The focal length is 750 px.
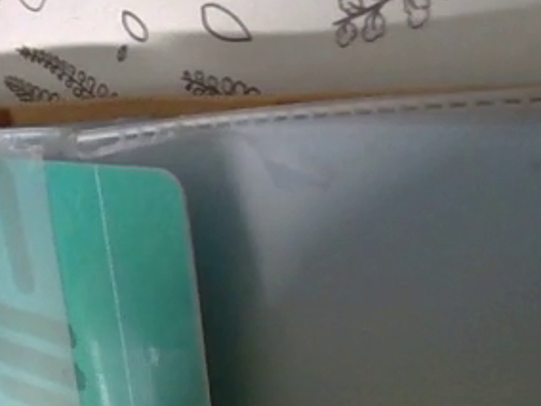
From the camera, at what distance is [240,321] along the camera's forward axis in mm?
85

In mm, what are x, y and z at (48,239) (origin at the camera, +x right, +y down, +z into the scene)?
(-29, 5, 93)

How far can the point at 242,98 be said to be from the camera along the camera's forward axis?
86 millimetres

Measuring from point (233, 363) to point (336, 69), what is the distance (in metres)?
0.035

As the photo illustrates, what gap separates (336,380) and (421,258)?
0.017 m

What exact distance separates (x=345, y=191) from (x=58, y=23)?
0.159 ft

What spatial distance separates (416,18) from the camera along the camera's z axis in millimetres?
75

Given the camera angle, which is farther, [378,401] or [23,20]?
[23,20]

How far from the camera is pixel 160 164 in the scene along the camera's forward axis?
0.283ft

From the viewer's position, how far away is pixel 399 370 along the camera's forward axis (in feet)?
0.247

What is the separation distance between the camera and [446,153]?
0.069 metres

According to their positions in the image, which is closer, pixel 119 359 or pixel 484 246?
pixel 484 246

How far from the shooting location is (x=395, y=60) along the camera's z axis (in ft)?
0.252

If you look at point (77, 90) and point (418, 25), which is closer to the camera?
point (418, 25)

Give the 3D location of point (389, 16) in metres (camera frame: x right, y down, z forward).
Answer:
(0.011, -0.018, 0.076)

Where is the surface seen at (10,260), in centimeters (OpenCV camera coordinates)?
(-3.6, 0.8, 10.0)

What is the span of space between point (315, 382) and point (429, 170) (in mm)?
27

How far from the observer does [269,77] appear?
84mm

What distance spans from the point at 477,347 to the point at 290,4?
0.130 feet

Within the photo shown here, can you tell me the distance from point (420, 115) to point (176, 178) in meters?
0.029

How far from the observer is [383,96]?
7.7cm
